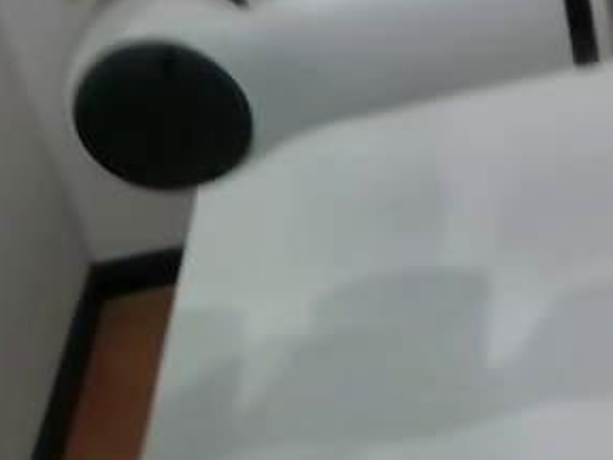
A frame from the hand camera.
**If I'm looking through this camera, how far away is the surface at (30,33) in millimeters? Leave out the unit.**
1586

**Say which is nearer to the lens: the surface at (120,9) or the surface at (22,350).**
surface at (120,9)

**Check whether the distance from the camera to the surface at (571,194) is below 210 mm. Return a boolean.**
false

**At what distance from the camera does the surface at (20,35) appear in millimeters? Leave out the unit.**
1588

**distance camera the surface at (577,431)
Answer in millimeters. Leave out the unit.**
363

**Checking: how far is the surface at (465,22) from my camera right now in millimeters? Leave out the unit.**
332

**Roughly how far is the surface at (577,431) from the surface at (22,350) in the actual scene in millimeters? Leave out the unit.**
1181

